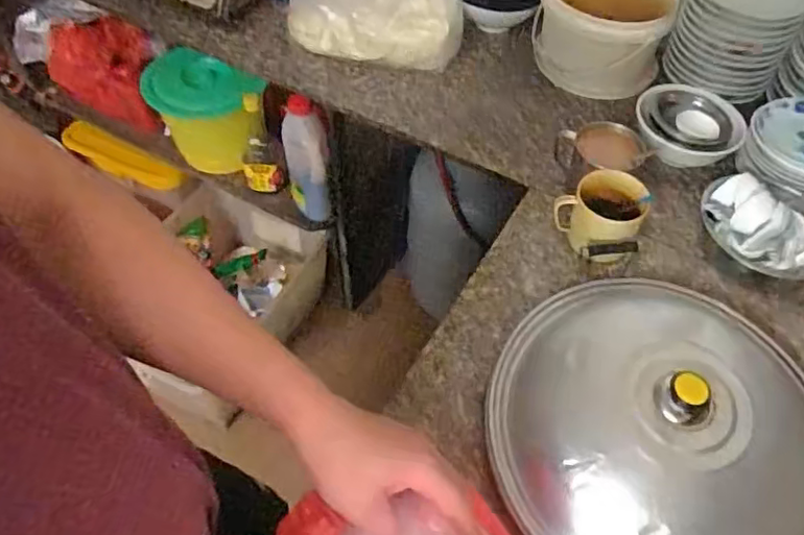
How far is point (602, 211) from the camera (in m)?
0.82
